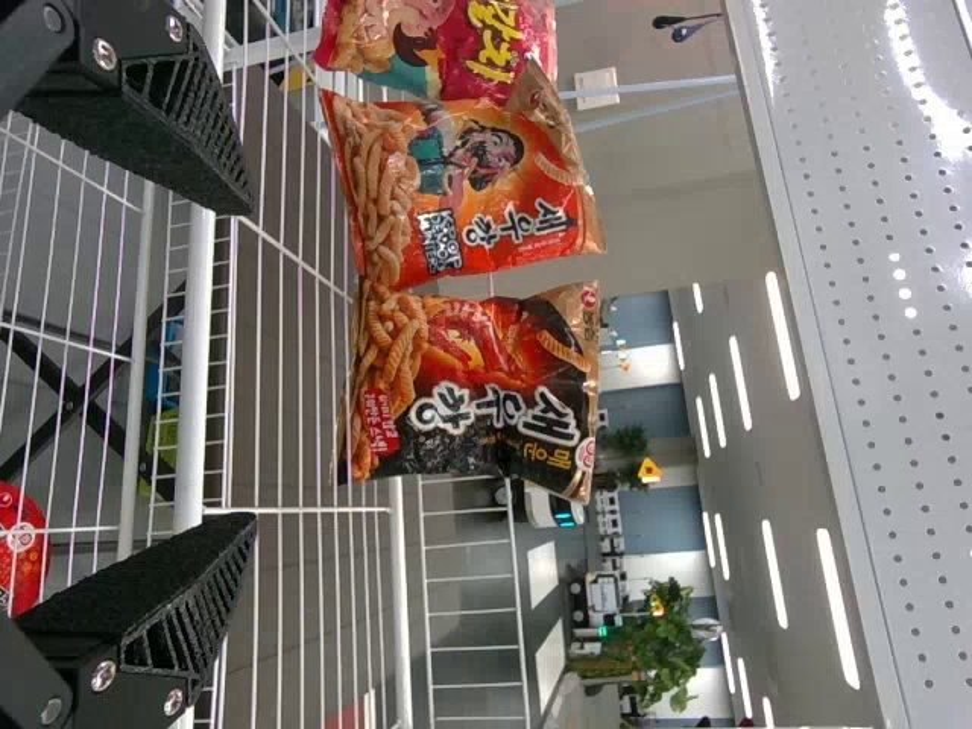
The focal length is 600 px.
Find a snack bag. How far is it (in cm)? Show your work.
Position in the image: (460, 189)
Edges: (345, 193), (577, 150)
Apparent size = √((577 - 345)² + (193 - 150)²) = 236 px
Real size ≈ 19.5 cm
Distance = focal length × real size / apparent size = 600 × 19.5 / 236 = 49.6 cm
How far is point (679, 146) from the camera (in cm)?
165.0
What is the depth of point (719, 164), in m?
1.609
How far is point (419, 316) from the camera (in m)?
0.457
